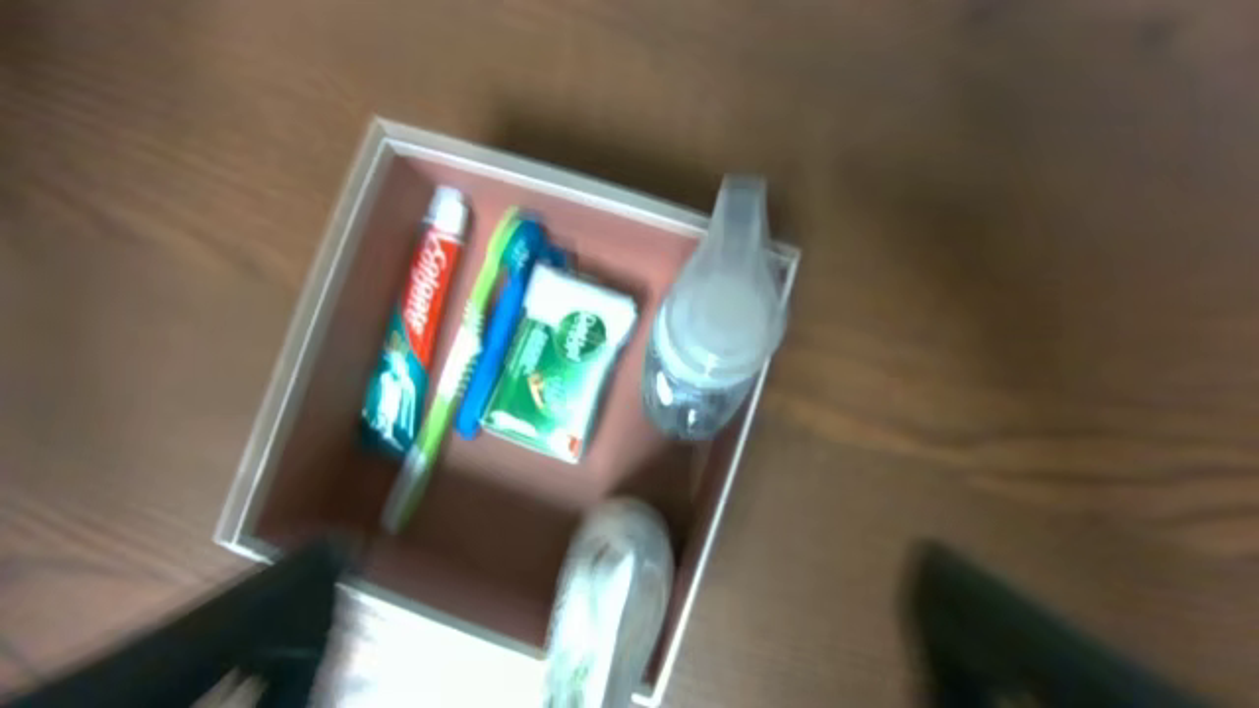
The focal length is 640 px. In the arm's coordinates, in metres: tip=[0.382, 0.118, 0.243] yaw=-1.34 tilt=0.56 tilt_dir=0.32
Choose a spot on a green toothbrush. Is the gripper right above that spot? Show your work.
Green toothbrush: pixel (465, 351)
Where the gripper would land: (650, 477)
Error right in the image: about -0.099 m
Error up in the image: about 0.067 m
Image right, in the arm's axes = (cos(yaw), sin(yaw)) = (cos(-1.34), sin(-1.34)) = (0.229, -0.973)
Image up, in the arm's axes = (-sin(yaw), cos(yaw)) = (0.973, 0.229)
Move = error right * image right + error up * image up = -0.099 * (0.229, -0.973) + 0.067 * (0.973, 0.229) = (0.043, 0.112) m
New position = tip + move = (0.382, 0.118) + (0.043, 0.112) = (0.425, 0.230) m
Distance to move = sqrt(0.043^2 + 0.112^2) = 0.120 m
Lined up (within 0.02 m)? 0.120 >= 0.02, so no
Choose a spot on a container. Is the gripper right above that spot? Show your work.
Container: pixel (457, 581)
Where the gripper would land: (650, 477)
Error right in the image: about -0.096 m
Error up in the image: about -0.051 m
Image right, in the arm's axes = (cos(yaw), sin(yaw)) = (cos(-1.34), sin(-1.34)) = (0.229, -0.973)
Image up, in the arm's axes = (-sin(yaw), cos(yaw)) = (0.973, 0.229)
Move = error right * image right + error up * image up = -0.096 * (0.229, -0.973) + (-0.051) * (0.973, 0.229) = (-0.072, 0.082) m
New position = tip + move = (0.382, 0.118) + (-0.072, 0.082) = (0.310, 0.200) m
Distance to move = sqrt((-0.072)^2 + 0.082^2) = 0.109 m
Lined up (within 0.02 m)? 0.109 >= 0.02, so no
